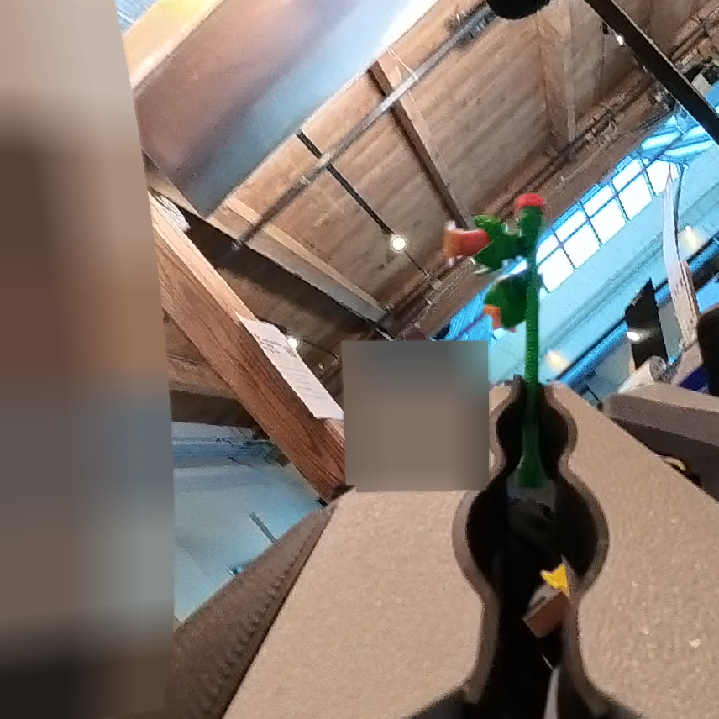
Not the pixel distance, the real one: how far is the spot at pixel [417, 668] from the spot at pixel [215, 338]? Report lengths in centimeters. 234.2 centimeters.
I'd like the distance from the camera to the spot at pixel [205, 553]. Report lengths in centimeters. 507.8 centimeters.
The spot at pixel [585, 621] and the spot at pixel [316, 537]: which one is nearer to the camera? The spot at pixel [585, 621].
